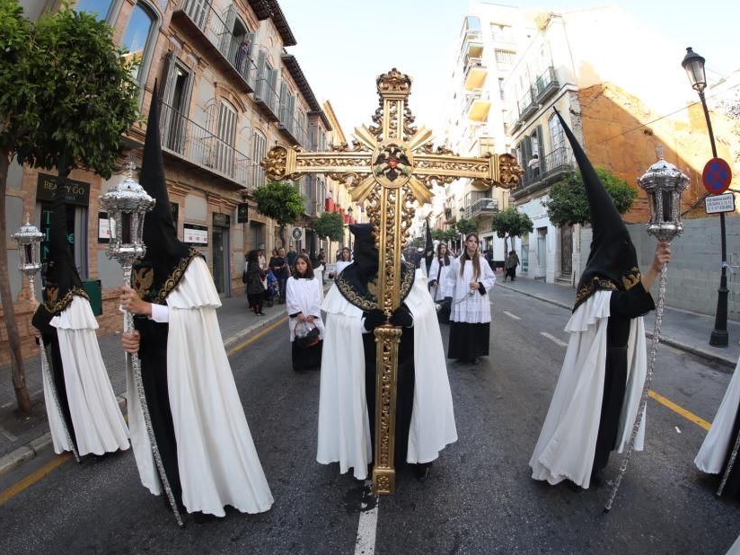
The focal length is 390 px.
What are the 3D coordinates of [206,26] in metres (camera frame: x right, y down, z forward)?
(-5.41, -8.38, 13.03)

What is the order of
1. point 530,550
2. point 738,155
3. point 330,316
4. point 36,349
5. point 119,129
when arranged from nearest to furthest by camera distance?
point 530,550
point 330,316
point 119,129
point 36,349
point 738,155

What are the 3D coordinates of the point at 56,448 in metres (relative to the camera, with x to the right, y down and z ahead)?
(-2.74, 1.50, 3.60)

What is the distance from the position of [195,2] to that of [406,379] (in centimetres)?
1487

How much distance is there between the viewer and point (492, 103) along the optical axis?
1309 inches

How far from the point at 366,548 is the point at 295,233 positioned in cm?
1492

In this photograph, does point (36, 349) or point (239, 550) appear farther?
point (36, 349)

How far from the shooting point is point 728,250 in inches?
345

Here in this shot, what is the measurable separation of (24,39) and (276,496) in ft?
15.7

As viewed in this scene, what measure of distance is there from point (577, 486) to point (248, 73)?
18.3 m

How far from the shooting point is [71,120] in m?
4.17

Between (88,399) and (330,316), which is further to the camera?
(88,399)

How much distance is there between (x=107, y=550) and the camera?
2.40 meters

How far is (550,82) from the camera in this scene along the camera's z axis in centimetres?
2008

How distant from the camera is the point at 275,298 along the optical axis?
44.1ft

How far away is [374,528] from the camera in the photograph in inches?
95.1

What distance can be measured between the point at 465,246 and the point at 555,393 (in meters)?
3.51

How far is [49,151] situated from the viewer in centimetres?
450

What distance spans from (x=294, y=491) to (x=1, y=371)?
5.74 m

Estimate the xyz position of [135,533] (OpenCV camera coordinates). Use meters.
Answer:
(-1.44, 1.59, 2.53)

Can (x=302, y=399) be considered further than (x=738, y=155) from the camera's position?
No

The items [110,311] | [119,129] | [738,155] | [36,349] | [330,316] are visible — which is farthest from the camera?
[738,155]

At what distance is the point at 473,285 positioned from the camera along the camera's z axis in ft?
19.2
